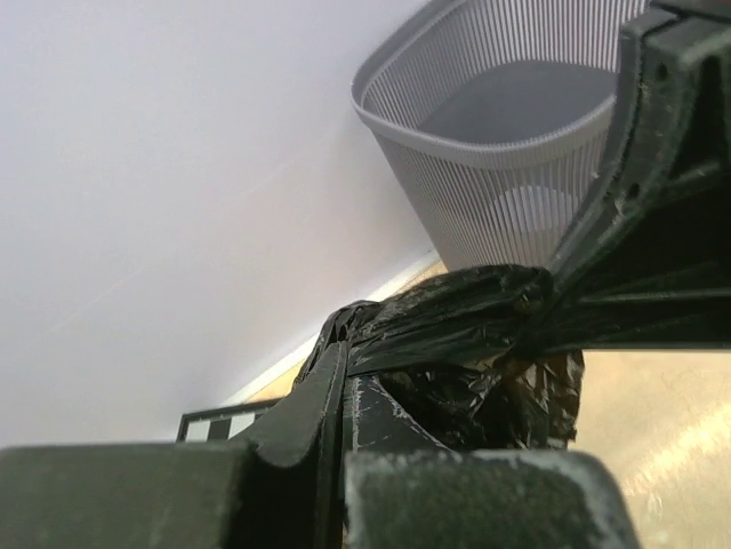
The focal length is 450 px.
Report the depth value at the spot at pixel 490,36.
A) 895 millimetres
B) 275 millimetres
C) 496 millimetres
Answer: C)
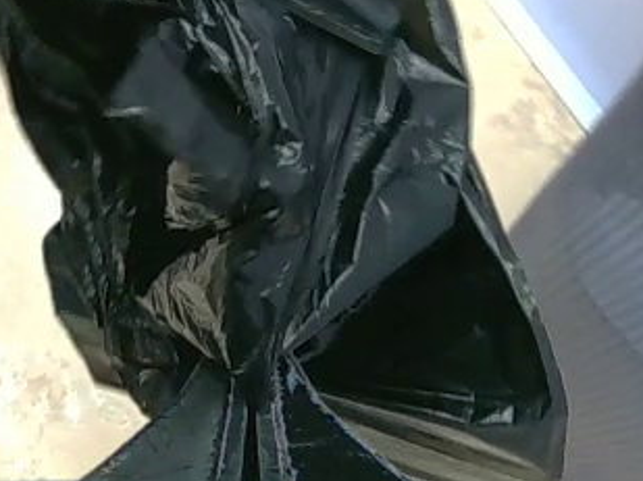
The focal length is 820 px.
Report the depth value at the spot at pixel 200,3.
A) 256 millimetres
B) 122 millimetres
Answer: B)
